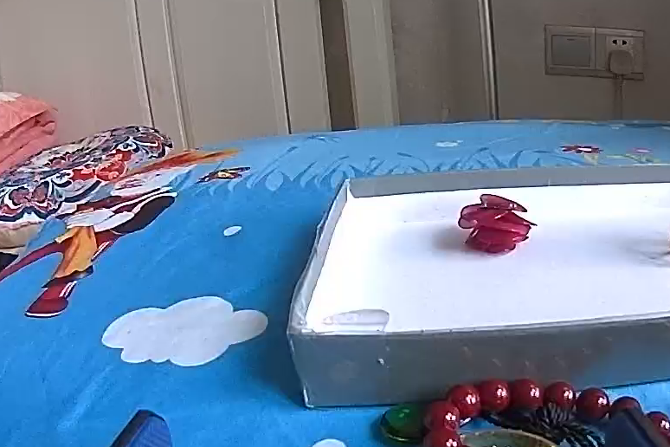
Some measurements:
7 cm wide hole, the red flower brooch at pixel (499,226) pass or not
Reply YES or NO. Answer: YES
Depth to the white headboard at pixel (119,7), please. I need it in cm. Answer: ~91.5 cm
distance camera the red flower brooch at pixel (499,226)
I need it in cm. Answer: ~27.0 cm
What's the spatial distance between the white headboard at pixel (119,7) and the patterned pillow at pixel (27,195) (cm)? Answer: ~52.8 cm
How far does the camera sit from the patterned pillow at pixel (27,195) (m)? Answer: ~0.626 m
